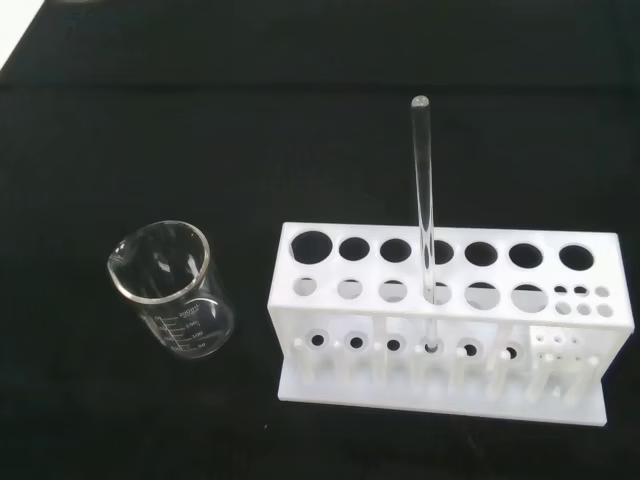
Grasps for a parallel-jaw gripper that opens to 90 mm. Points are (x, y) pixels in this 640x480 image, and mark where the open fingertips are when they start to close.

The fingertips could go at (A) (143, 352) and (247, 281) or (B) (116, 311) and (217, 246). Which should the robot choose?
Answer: B

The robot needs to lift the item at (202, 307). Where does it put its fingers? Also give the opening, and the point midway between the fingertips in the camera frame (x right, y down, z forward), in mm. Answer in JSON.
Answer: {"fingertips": [[112, 312], [226, 251]], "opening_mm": 90, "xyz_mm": [-110, 29, 444]}

